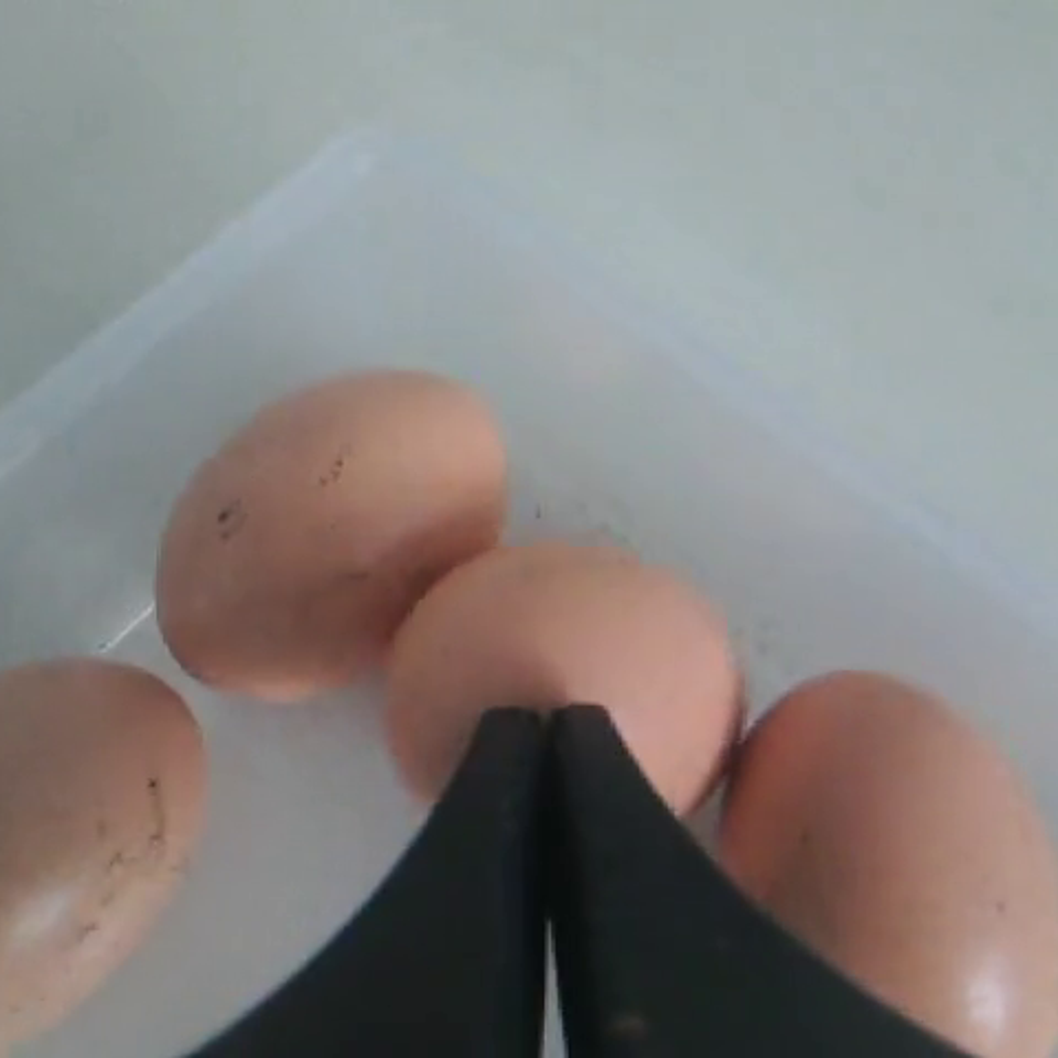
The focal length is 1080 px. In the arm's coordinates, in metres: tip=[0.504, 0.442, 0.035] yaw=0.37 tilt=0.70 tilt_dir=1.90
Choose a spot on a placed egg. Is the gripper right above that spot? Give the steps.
Placed egg: at (882, 832)
Where the gripper would land: (520, 815)
Offset right in the image ≈ 0.038 m
Offset up in the image ≈ -0.003 m
Image right, in the arm's axes = (cos(yaw), sin(yaw)) = (cos(0.37), sin(0.37)) = (0.932, 0.362)
Image up, in the arm's axes = (-sin(yaw), cos(yaw)) = (-0.362, 0.932)
Move = offset right × image right + offset up × image up = 0.038 × (0.932, 0.362) + (-0.003) × (-0.362, 0.932) = (0.037, 0.011) m
Target = tip + move = (0.504, 0.442) + (0.037, 0.011) = (0.541, 0.453) m
Length of the move = √(0.037² + 0.011²) = 0.039 m
Lined up (within 0.02 m)? 0.039 ≥ 0.02, so no
